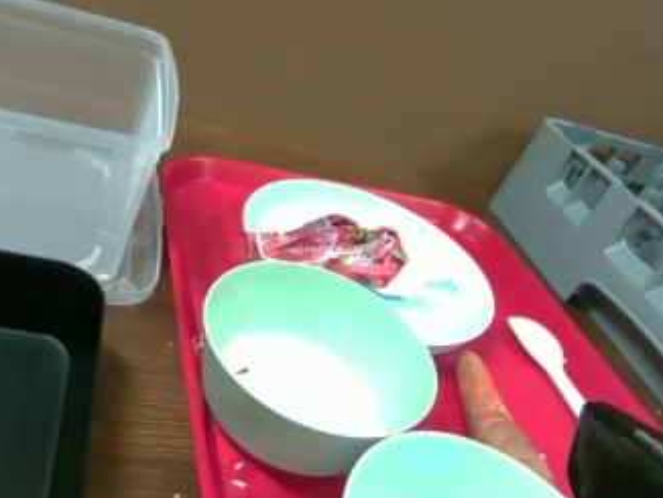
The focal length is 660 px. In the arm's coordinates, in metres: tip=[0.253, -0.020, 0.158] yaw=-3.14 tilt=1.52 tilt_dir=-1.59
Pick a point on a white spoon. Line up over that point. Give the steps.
White spoon: pixel (541, 344)
Where the gripper would land: below the image
Gap right in the image: about 0.259 m
Gap up in the image: about 0.283 m
Image right, in the arm's axes = (cos(yaw), sin(yaw)) = (cos(-3.14), sin(-3.14)) = (-1.000, -0.002)
Image up, in the arm's axes = (-sin(yaw), cos(yaw)) = (0.002, -1.000)
Move = gap right * image right + gap up * image up = 0.259 * (-1.000, -0.002) + 0.283 * (0.002, -1.000) = (-0.258, -0.284) m
New position = tip + move = (0.253, -0.020) + (-0.258, -0.284) = (-0.005, -0.304) m
Distance to move = sqrt((-0.258)^2 + (-0.284)^2) = 0.384 m
Lined up already (within 0.02 m)? 0.384 >= 0.02, so no
